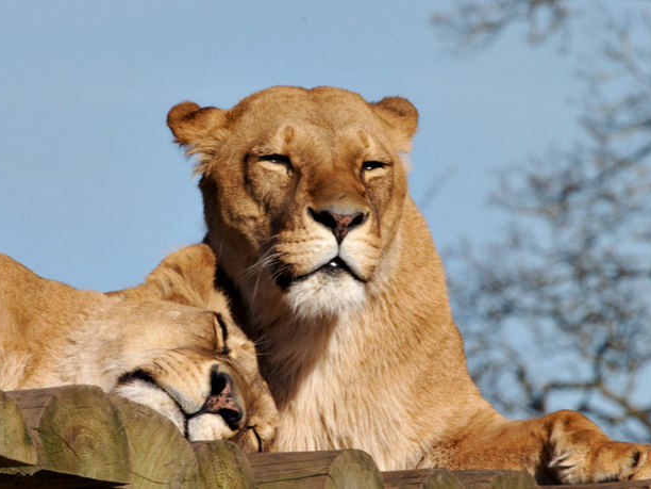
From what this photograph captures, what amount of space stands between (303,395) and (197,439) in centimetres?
233

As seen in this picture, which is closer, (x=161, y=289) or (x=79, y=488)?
(x=79, y=488)

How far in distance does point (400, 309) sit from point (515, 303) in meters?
18.4

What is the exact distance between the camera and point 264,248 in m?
8.44

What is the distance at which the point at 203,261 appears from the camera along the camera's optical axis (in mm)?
8777

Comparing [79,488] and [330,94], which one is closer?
[79,488]

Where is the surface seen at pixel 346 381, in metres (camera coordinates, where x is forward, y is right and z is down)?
(8.70, 0.07, 0.48)

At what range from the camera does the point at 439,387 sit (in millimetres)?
8880

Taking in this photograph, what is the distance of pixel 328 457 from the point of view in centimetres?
473

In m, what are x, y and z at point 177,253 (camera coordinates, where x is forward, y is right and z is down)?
(8.74, -0.52, 0.03)

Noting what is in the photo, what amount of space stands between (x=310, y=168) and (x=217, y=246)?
655 mm

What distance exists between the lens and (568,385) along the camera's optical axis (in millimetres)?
25796

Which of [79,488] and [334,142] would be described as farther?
[334,142]

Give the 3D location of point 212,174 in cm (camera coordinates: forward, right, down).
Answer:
(919, -42, -26)

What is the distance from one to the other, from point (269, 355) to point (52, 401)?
486 centimetres

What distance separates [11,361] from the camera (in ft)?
23.3

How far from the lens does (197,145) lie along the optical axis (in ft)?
30.8

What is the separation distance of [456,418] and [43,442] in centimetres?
498

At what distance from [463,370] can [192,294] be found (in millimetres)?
1319

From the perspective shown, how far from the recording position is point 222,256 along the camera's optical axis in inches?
349

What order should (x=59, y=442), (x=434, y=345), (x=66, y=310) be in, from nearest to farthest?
(x=59, y=442) → (x=66, y=310) → (x=434, y=345)

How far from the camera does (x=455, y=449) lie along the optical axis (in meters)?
8.56

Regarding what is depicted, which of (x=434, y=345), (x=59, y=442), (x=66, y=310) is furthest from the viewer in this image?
(x=434, y=345)
